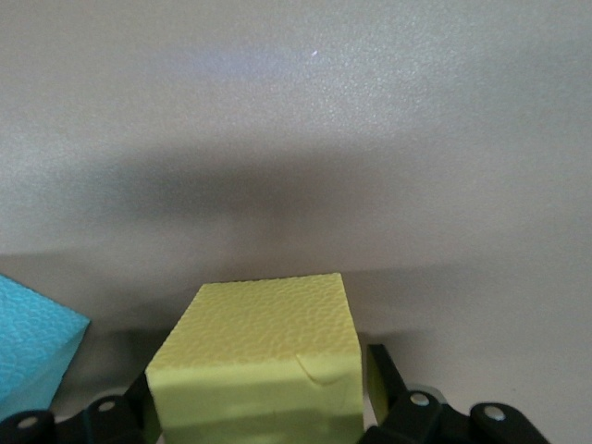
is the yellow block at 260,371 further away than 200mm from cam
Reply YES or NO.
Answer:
NO
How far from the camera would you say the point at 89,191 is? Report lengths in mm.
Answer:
Roughly 144mm
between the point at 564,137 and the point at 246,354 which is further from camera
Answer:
The point at 564,137
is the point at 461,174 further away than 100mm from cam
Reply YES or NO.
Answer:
YES
